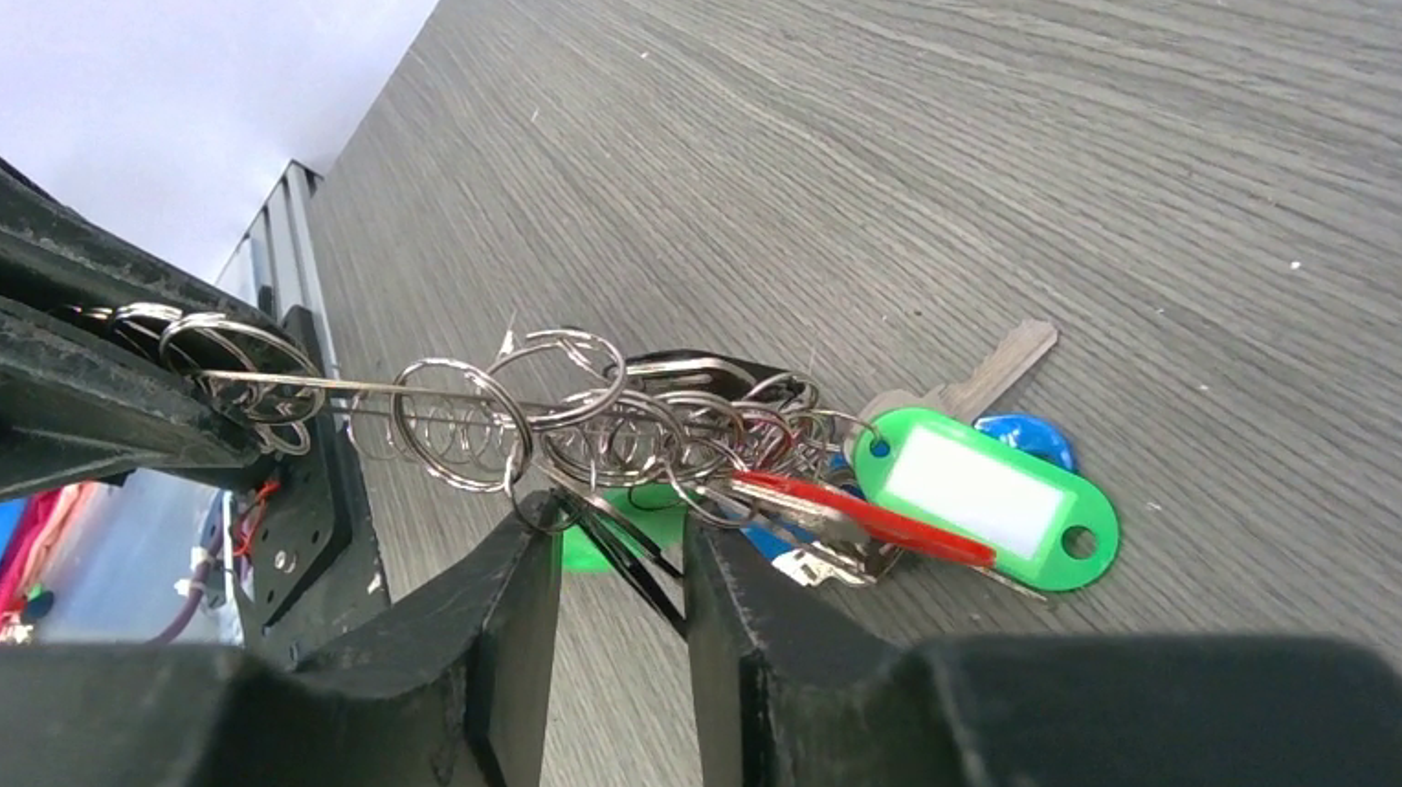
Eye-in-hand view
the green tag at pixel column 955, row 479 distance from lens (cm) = 15.1
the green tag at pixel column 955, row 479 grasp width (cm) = 1.9
